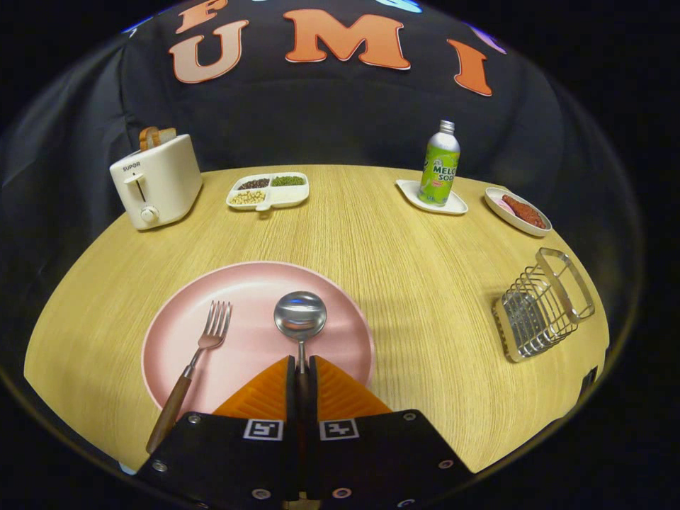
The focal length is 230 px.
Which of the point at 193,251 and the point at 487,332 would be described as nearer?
the point at 487,332

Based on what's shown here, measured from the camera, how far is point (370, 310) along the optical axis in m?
0.229

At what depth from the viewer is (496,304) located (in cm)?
22.0

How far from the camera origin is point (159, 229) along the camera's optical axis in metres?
0.333

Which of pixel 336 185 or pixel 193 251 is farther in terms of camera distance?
pixel 336 185

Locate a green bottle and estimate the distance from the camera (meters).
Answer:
(440,164), 0.359 meters

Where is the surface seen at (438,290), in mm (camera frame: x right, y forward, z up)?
(119, 256, -45)

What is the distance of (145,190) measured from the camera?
0.272 m

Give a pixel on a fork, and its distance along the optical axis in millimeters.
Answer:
(197, 358), 152 millimeters

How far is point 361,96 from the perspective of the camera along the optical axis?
51.3cm

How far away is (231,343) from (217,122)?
0.759 metres

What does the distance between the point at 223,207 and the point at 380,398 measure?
43.1 cm

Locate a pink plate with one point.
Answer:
(254, 283)

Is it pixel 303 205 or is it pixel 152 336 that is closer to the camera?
pixel 152 336

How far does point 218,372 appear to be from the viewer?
15.2 centimetres

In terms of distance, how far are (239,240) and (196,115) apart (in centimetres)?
63.6

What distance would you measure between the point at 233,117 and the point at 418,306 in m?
0.762

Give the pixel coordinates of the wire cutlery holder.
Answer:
(540, 304)

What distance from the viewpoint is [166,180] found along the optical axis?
289 millimetres

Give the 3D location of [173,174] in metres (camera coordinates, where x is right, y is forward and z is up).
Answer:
(-0.276, 0.301, 0.166)

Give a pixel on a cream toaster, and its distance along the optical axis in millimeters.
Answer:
[156, 180], 275 millimeters

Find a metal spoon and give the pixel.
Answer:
(299, 315)

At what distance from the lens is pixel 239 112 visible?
0.539 metres
